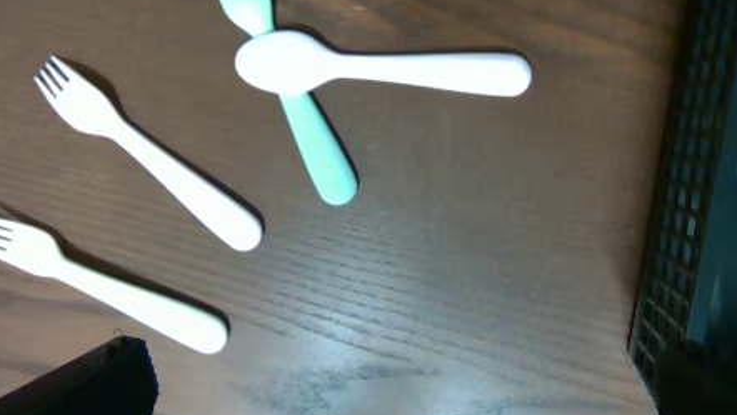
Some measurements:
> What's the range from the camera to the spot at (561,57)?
28.2 centimeters
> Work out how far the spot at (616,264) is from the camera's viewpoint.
29.4 centimeters
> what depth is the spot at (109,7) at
30.6 centimeters
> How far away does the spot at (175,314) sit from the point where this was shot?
32.3 centimeters
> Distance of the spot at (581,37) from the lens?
28.0 centimeters
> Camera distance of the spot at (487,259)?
30.1 centimeters
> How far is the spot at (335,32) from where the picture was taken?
29.4 centimeters
